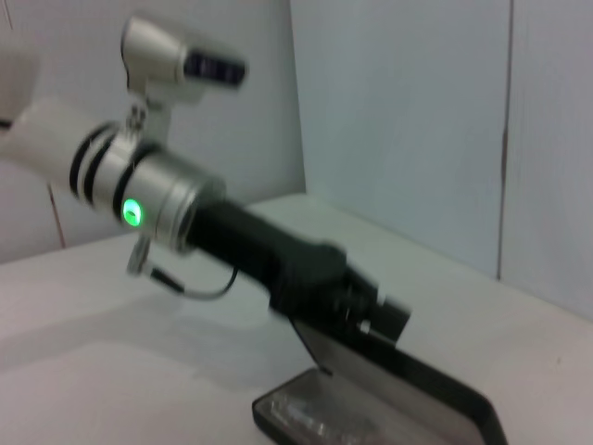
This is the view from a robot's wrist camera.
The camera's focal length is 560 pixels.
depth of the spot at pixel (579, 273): 19.9 in
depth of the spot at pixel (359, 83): 27.7 in
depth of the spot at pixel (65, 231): 30.1 in
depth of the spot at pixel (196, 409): 17.0 in
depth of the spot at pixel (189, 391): 17.8 in
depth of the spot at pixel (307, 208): 33.0 in
